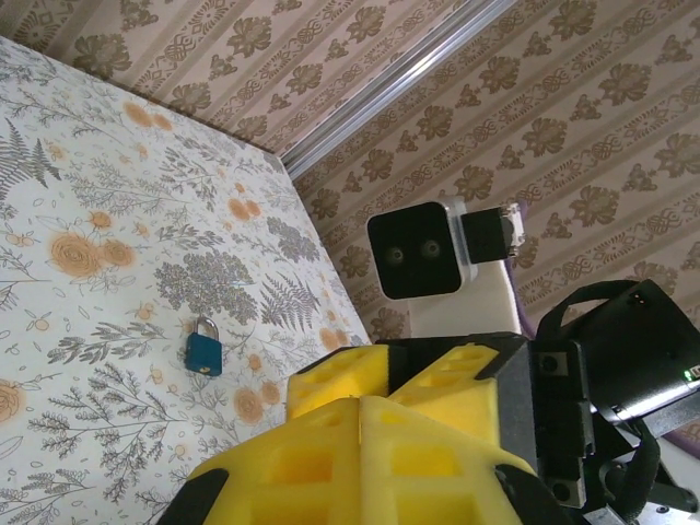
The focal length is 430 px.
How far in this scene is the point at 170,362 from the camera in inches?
15.71

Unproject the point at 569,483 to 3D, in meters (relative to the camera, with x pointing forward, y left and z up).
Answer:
(0.152, -0.078, -0.080)

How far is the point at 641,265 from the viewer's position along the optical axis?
0.638 m

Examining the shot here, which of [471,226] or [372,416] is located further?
[471,226]

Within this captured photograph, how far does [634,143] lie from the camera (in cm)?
65.2

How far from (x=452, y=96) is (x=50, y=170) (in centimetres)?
64.3

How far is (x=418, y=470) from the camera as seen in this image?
73 millimetres

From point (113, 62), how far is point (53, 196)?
0.832 ft

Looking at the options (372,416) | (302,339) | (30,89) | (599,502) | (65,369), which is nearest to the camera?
(372,416)

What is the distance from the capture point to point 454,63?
0.785 m

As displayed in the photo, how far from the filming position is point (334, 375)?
0.147 meters

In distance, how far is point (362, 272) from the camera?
84.6 centimetres

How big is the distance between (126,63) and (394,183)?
477mm

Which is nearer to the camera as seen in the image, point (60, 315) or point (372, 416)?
point (372, 416)

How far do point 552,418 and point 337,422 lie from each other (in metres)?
0.113

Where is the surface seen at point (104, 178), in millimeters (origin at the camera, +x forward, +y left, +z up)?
(454, 268, 91)

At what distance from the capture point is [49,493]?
0.272 metres
